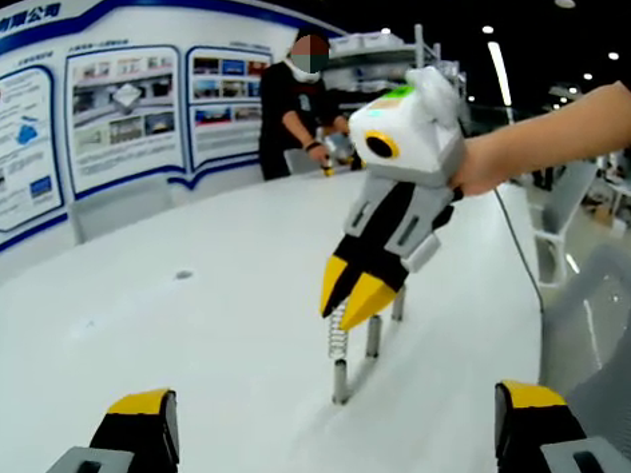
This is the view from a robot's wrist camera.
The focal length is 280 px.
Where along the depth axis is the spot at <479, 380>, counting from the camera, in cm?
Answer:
25.0 cm.
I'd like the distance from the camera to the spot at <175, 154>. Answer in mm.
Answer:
2036 mm.
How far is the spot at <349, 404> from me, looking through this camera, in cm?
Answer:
24.7 cm.
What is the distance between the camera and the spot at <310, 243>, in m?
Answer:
0.628 m.
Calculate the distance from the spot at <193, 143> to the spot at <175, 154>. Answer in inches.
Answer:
7.2 in.
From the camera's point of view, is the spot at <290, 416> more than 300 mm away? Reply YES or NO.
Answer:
NO.
